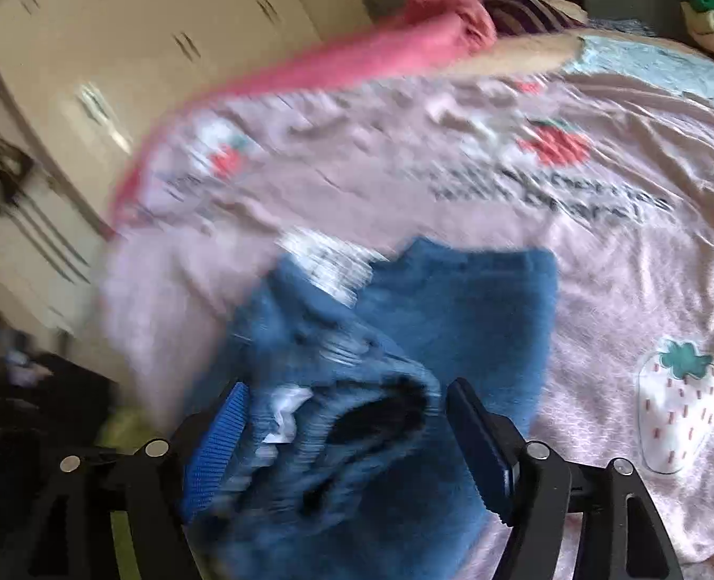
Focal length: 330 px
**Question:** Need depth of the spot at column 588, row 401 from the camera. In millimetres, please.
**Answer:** Around 116 mm

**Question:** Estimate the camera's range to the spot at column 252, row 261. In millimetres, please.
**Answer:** Around 322 mm

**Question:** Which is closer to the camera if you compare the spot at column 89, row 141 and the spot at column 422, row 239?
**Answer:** The spot at column 422, row 239

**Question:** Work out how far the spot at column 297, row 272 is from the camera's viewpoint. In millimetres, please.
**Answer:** Around 183 mm

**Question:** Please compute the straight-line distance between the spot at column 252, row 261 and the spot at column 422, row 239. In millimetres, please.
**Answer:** Around 187 mm

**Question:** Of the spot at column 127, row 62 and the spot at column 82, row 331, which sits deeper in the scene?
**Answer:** The spot at column 82, row 331

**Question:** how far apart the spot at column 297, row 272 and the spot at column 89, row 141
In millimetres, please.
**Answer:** Around 2278 mm

